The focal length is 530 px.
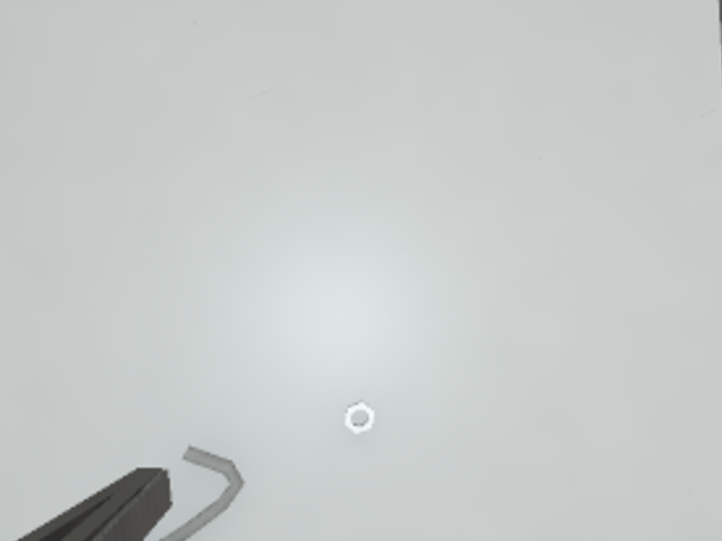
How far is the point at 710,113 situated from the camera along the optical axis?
0.213 meters

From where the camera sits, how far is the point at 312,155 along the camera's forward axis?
20.4 centimetres

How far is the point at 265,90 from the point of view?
0.672ft

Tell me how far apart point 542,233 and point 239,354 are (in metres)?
0.125

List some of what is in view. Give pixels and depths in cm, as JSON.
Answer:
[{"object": "nut", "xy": [364, 424], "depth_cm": 19.7}]

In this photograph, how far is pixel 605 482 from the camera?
0.666 ft

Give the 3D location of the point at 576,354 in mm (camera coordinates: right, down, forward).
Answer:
(90, 35, 205)

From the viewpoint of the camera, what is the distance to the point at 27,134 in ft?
0.659

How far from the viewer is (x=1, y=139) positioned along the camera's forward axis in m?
0.200

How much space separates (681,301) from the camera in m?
0.208

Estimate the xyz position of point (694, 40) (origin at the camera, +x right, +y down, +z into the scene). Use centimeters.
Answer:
(14.9, -10.3, 21.4)

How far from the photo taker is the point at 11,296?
0.198m
